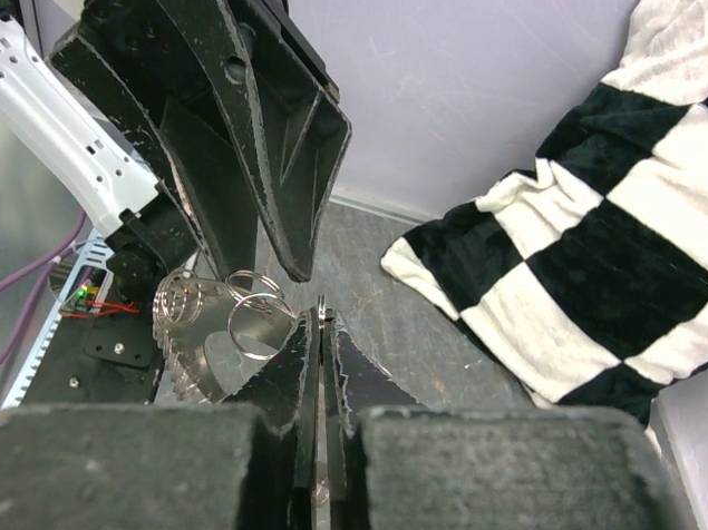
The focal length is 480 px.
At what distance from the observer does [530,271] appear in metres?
0.612

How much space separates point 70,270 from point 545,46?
645 mm

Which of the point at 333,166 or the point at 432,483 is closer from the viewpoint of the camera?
the point at 432,483

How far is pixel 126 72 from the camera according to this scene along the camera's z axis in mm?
180

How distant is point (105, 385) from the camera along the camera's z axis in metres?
0.474

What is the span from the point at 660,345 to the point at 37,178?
76.9 cm

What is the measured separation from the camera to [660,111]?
0.536 m

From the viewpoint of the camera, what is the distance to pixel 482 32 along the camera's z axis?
24.39 inches

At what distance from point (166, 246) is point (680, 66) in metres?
0.565

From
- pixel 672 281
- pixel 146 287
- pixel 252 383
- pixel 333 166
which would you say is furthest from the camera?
pixel 672 281

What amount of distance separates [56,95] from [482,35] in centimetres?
49.8

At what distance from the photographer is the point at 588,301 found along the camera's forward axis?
57.3 cm

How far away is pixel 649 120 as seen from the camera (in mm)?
542

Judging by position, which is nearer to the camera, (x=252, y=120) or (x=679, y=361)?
(x=252, y=120)

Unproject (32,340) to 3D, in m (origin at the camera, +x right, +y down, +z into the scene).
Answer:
(-0.330, 0.077, 0.474)

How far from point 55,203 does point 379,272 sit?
43.1 centimetres

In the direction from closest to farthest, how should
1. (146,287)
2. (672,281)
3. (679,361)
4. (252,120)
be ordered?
(252,120), (146,287), (672,281), (679,361)

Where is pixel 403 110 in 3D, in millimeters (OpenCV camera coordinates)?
(71, -226, 711)

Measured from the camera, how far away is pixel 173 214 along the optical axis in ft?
1.493

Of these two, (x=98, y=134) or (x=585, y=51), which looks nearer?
(x=98, y=134)

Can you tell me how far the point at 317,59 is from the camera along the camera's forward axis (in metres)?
0.215

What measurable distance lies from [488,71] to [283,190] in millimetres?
572

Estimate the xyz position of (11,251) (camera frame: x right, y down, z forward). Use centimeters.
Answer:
(-38.4, -1.6, 51.6)
